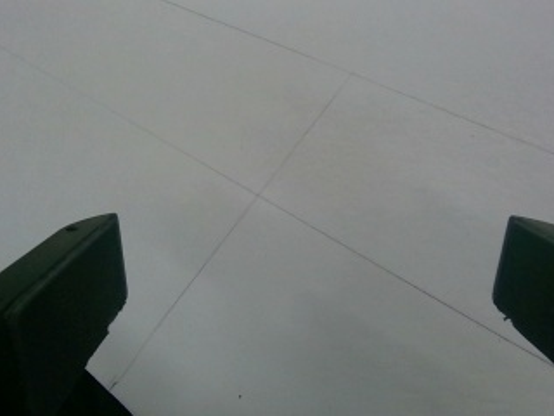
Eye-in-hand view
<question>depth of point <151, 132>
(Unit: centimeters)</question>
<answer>I'd say 21.7 cm.</answer>
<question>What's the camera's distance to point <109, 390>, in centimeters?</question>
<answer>Point <109, 390> sits about 15.9 cm away.</answer>
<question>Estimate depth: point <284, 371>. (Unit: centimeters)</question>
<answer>15.5 cm.</answer>
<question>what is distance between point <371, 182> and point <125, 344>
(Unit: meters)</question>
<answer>Just about 0.137 m.</answer>
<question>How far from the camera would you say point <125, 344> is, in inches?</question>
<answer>The camera is 6.6 in from point <125, 344>.</answer>
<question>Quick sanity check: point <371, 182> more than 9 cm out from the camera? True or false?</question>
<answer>true</answer>
